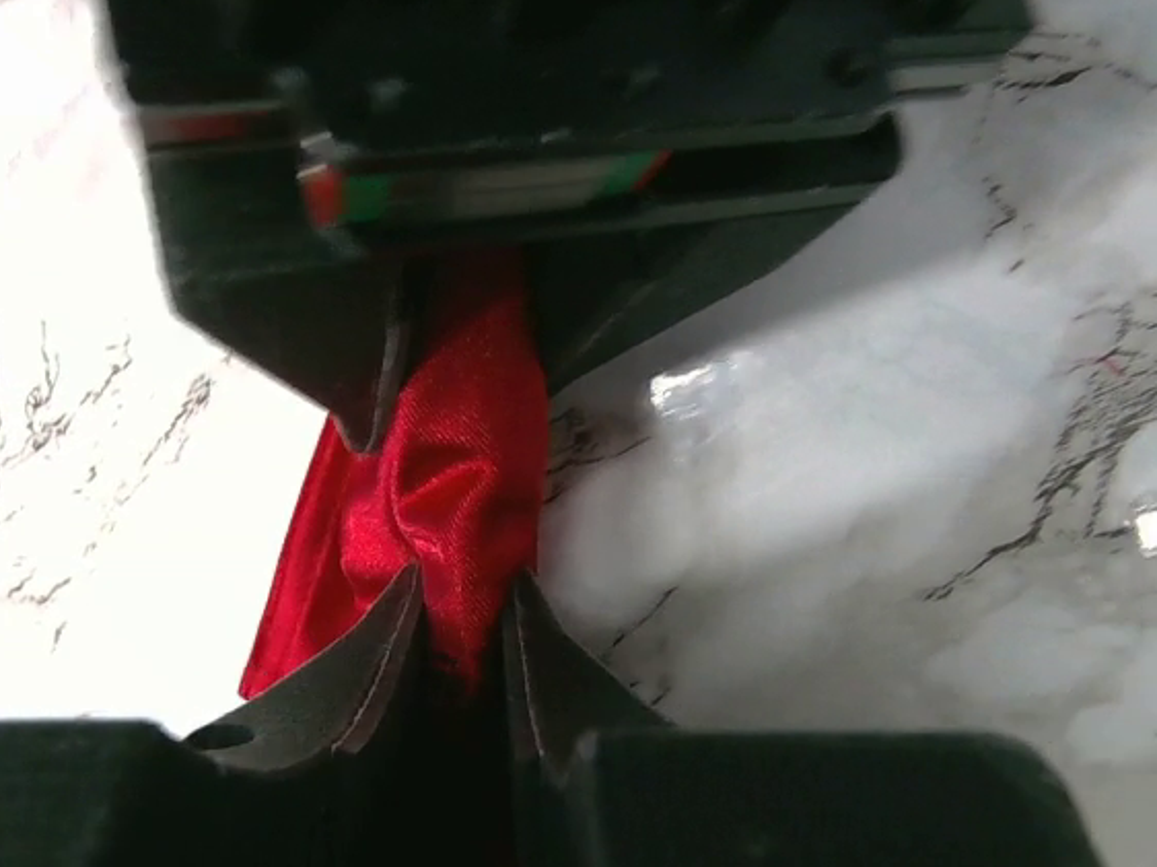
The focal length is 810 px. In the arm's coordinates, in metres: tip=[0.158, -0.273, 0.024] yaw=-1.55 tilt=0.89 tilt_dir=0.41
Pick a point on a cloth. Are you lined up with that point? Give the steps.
Cloth: at (445, 499)
Where the gripper would land, going straight down: (500, 576)
Gap right in the image ≈ 0.008 m, ignoring height (the point only appears left of the landing spot because of the viewpoint)
Gap up in the image ≈ 0.019 m
Image right, in the arm's axes = (cos(yaw), sin(yaw)) = (cos(-1.55), sin(-1.55)) = (0.021, -1.000)
Image up, in the arm's axes = (-sin(yaw), cos(yaw)) = (1.000, 0.021)
Move = gap right × image right + gap up × image up = 0.008 × (0.021, -1.000) + 0.019 × (1.000, 0.021) = (0.019, -0.008) m
New position = tip + move = (0.158, -0.273) + (0.019, -0.008) = (0.177, -0.281) m
Distance to move = √(0.019² + (-0.008)²) = 0.021 m
Lined up (within 0.02 m)? 0.021 ≥ 0.02, so no
